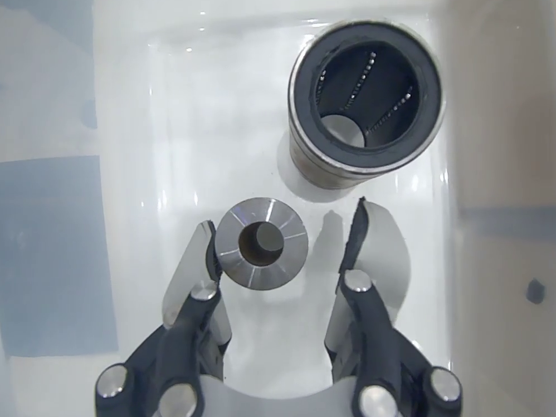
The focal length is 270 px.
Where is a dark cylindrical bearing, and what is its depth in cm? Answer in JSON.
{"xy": [367, 103], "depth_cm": 11.9}
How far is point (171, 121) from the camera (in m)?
0.16
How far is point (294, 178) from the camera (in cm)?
15.5
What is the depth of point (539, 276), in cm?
9.8
